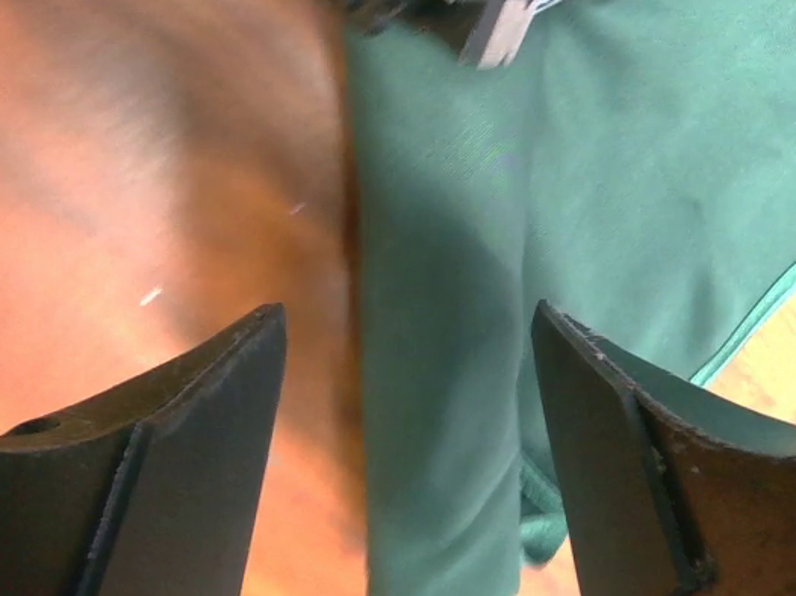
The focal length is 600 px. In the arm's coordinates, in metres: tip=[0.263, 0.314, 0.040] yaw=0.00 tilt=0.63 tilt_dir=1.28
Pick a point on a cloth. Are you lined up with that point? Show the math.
Cloth: pixel (671, 156)
Where the gripper would land if lowered straight down: (391, 284)
Offset right in the image: about 0.088 m
Offset up in the image: about 0.034 m
Image right, in the arm's axes = (cos(yaw), sin(yaw)) = (cos(0.00), sin(0.00)) = (1.000, 0.000)
Image up, in the arm's axes = (-sin(yaw), cos(yaw)) = (0.000, 1.000)
Move = offset right * image right + offset up * image up = 0.088 * (1.000, 0.000) + 0.034 * (0.000, 1.000) = (0.088, 0.034) m
Target = tip + move = (0.263, 0.314) + (0.088, 0.034) = (0.351, 0.348) m
Distance to move = sqrt(0.088^2 + 0.034^2) = 0.094 m
Lined up (within 0.02 m)? 0.094 >= 0.02, so no
